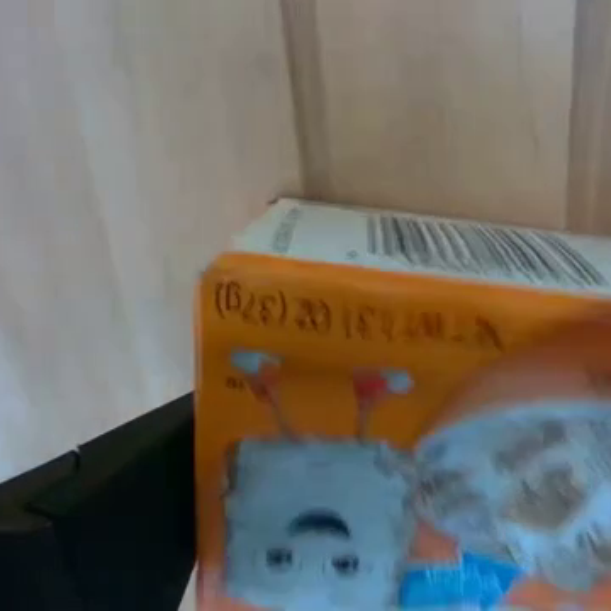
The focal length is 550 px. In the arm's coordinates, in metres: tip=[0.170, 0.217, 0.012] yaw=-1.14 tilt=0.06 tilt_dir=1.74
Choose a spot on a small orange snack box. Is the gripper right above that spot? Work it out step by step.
Small orange snack box: at (472, 379)
Spot straight below the gripper: (436, 406)
Error right in the image ≈ 0.003 m
Error up in the image ≈ 0.023 m
Image right, in the arm's axes = (cos(yaw), sin(yaw)) = (cos(-1.14), sin(-1.14)) = (0.418, -0.909)
Image up, in the arm's axes = (-sin(yaw), cos(yaw)) = (0.909, 0.418)
Move = error right × image right + error up × image up = 0.003 × (0.418, -0.909) + 0.023 × (0.909, 0.418) = (0.022, 0.007) m
New position = tip + move = (0.170, 0.217) + (0.022, 0.007) = (0.192, 0.224) m
Distance to move = √(0.022² + 0.007²) = 0.023 m
Lined up (within 0.02 m)? 0.023 ≥ 0.02, so no
